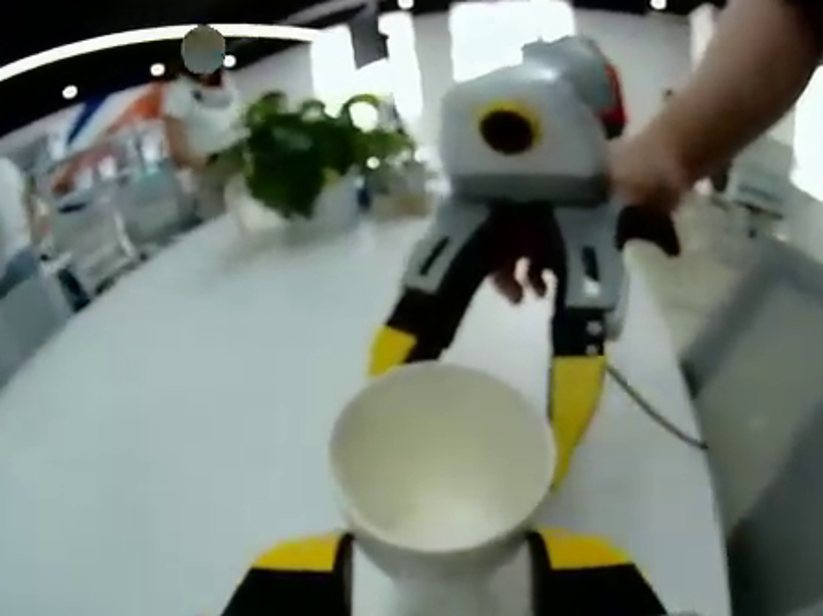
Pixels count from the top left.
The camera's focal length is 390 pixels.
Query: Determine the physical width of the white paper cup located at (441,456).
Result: ~72 mm
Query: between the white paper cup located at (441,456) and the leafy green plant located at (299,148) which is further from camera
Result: The leafy green plant
